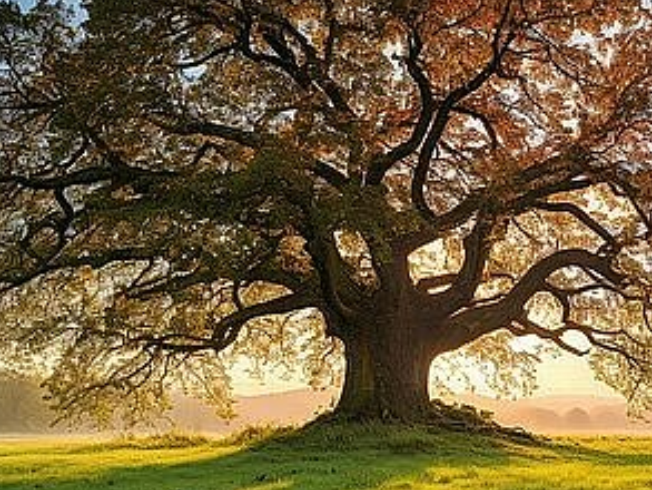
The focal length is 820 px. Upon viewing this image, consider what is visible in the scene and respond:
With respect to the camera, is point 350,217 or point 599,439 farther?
point 599,439

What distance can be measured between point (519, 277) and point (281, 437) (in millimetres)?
10864

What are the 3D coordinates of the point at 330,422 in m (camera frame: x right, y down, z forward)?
(0.18, 5.52, 25.78)

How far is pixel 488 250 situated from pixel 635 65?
7591 millimetres

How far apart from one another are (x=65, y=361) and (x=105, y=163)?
6.29 metres

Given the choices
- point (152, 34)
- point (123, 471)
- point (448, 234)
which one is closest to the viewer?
point (123, 471)

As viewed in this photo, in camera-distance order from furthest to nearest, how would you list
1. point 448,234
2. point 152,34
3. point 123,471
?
point 448,234
point 152,34
point 123,471

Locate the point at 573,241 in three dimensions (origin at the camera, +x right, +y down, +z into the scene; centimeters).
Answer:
(907, -13, 2924)

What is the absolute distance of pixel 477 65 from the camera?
1007 inches

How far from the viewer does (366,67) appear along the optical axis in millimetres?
24397

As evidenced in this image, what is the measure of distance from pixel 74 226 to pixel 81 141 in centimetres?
287

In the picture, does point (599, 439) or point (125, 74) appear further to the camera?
point (599, 439)

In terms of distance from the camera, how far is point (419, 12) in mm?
23961

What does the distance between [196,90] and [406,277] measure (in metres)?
9.07

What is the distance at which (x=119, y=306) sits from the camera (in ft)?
83.3

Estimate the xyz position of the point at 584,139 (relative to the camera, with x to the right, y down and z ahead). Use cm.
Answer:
(802, -329, 2467)

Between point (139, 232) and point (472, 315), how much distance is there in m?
11.6

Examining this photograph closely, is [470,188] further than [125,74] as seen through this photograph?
Yes

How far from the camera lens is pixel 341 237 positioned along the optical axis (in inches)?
1129

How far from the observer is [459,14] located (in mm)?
24341

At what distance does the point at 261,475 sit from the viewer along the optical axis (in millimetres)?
17074

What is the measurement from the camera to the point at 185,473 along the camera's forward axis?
61.9ft

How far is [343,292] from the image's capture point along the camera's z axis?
2671 cm
